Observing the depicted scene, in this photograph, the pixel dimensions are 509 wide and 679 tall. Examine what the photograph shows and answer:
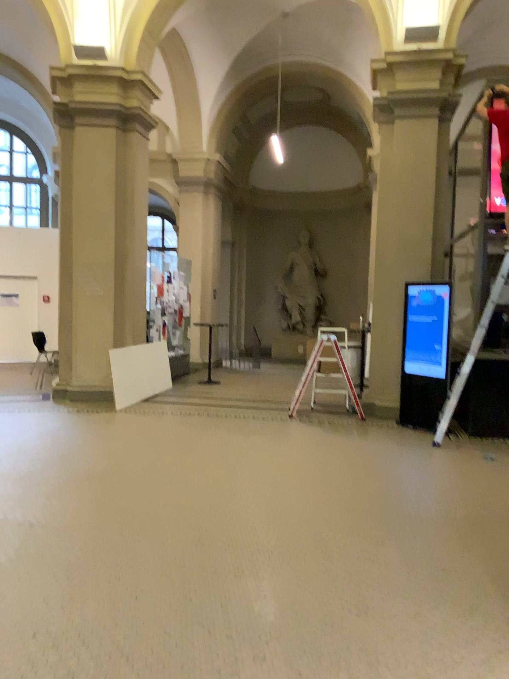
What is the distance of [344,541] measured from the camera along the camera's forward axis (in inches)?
140

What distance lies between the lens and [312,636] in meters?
2.54

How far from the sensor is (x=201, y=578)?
3.03m

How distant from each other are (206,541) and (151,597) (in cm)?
71

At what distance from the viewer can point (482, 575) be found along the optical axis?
124 inches

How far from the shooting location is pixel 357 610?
276 cm

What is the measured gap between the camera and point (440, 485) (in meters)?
4.69

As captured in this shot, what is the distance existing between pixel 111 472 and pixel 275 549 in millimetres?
1884

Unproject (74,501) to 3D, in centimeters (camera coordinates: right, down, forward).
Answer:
(-131, 118, 407)

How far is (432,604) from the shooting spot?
111 inches

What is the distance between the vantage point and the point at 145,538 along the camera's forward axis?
3.50 metres

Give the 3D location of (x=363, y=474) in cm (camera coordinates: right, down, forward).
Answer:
(94, 120, 494)

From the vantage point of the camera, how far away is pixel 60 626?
2555 mm

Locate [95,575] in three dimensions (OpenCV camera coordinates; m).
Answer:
(-0.86, 1.27, 3.02)
